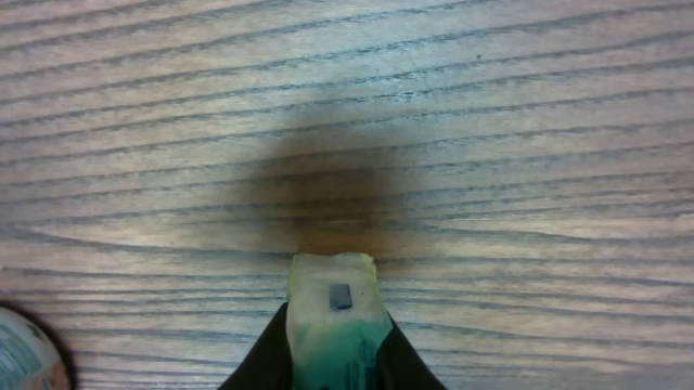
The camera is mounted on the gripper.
(1) Work out how far point (577,353) is from the camera's viewpoint. Tell me briefly.
Solution: Looks like 123 mm.
(2) distance camera point (330,171)
Tell me briefly.
Solution: It's 118 mm away.
(3) Need depth of point (664,172) from the camera. Tell me briefly.
Solution: About 116 mm from the camera.
(4) Find the distance between point (238,283) and the camera. Tell me briefly.
Solution: 123 mm from the camera.
(5) Please estimate how far point (27,93) lies from point (217,49). Tell me briefly.
Solution: Around 67 mm, point to point.
(6) From the camera, how far is point (27,93)? Tell me briefly.
Solution: I'd estimate 117 mm.
